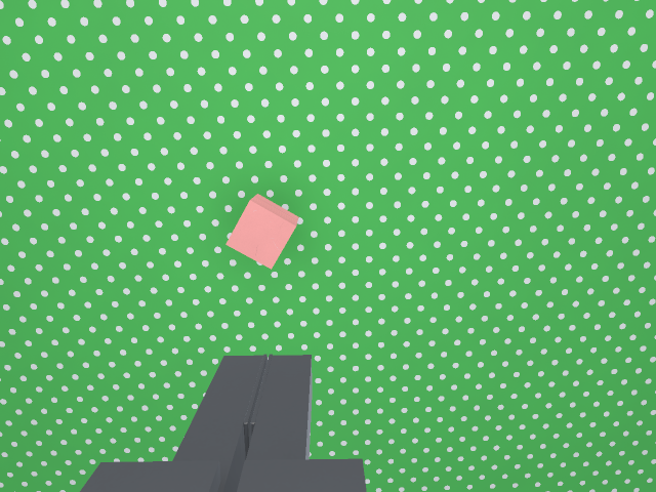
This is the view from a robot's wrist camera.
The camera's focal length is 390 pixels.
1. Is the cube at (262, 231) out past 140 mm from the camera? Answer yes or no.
Yes.
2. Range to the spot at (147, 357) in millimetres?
335 mm.
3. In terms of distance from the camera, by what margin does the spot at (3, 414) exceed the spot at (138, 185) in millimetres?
47 mm.
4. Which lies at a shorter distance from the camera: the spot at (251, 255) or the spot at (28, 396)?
The spot at (251, 255).
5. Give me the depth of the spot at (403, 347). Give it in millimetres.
339 mm.
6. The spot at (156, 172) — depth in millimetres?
297 mm.
